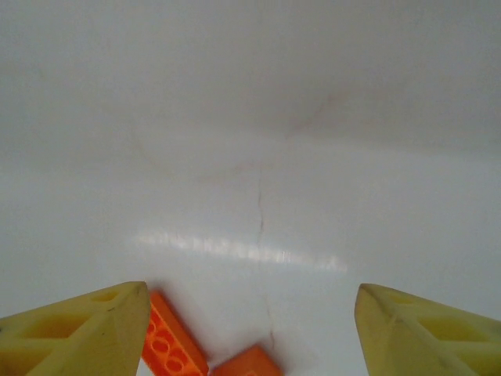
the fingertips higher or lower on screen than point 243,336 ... higher
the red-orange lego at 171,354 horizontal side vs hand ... left
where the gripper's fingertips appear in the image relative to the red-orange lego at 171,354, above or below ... above
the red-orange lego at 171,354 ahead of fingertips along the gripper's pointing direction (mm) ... 57
